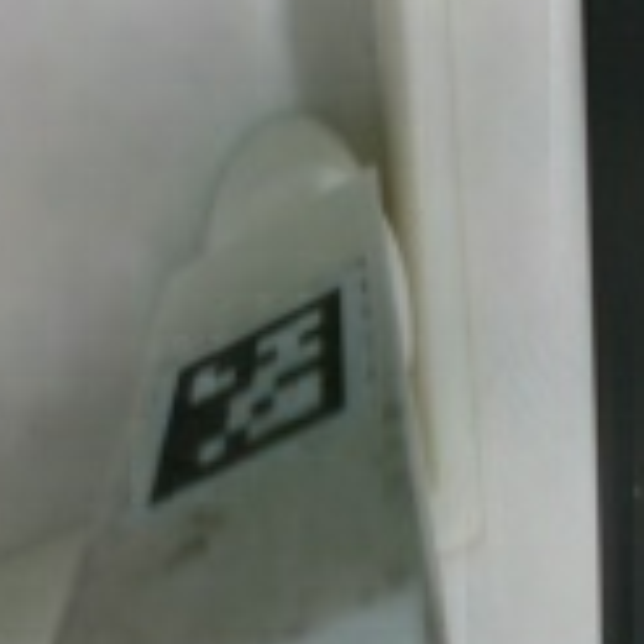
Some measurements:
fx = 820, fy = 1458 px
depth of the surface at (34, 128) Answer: Approximately 14.1 centimetres.
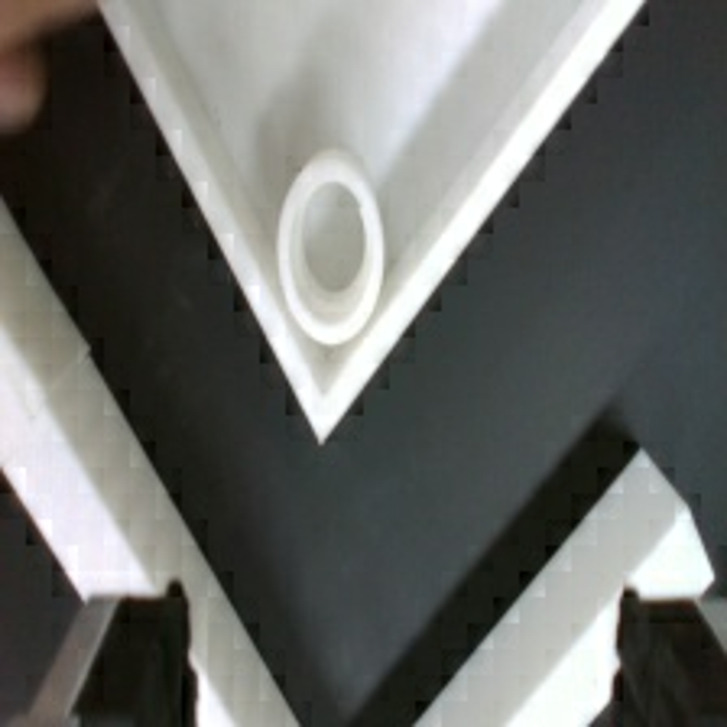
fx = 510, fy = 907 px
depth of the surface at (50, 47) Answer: Approximately 16.9 centimetres.
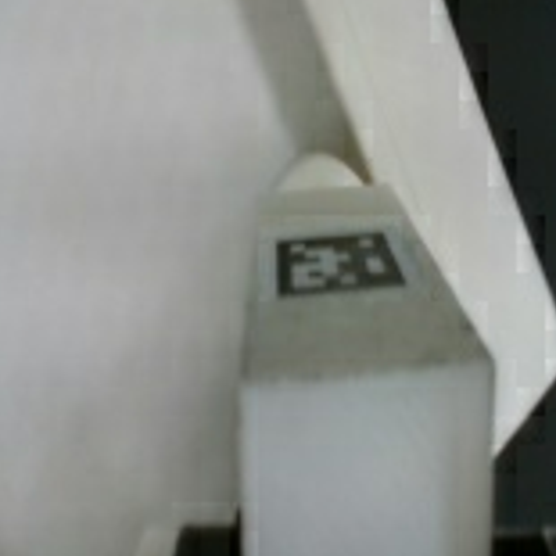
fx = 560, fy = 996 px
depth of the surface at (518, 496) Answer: Approximately 17.1 centimetres.
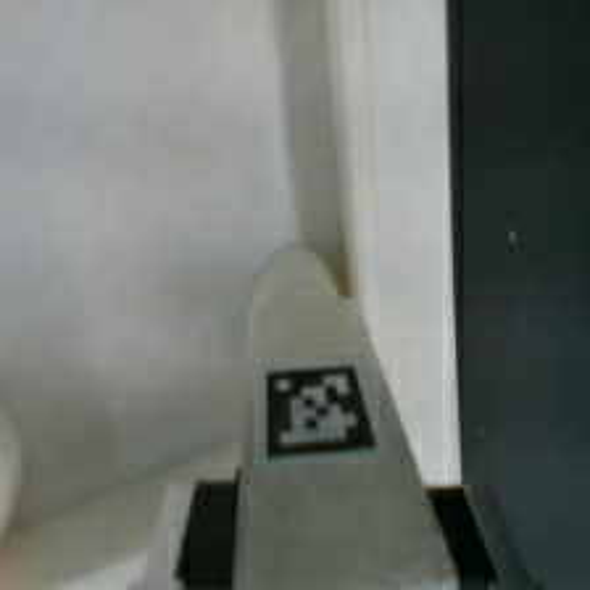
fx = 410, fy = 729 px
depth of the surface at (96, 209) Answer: Approximately 13.2 centimetres.
